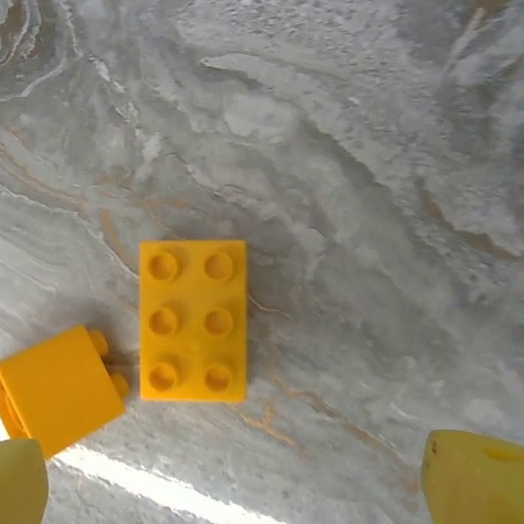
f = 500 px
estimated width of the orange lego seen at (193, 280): 0.031 metres
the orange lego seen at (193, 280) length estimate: 0.047 metres
